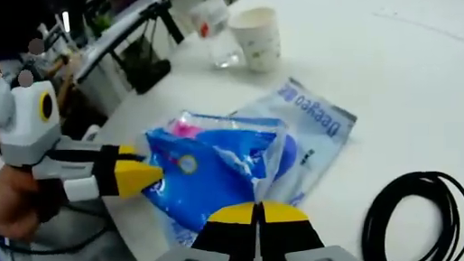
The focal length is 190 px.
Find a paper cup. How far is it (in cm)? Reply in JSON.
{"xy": [252, 40], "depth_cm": 22.9}
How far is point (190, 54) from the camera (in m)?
0.404
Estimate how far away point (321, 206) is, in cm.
14.2
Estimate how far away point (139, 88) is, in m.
0.363
